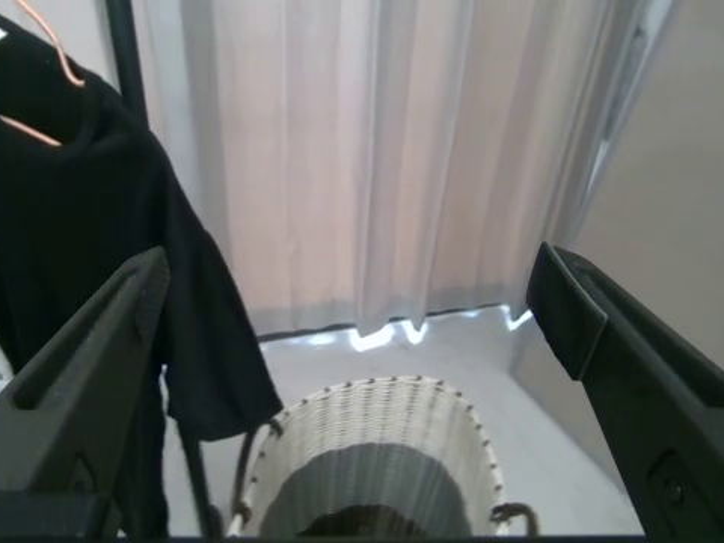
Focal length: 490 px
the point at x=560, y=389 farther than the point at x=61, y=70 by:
1.0 m
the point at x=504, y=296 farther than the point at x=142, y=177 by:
1.5 m
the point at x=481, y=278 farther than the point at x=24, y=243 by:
1.3 m
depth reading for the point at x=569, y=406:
1.3 m
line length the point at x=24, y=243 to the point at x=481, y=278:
1.5 m
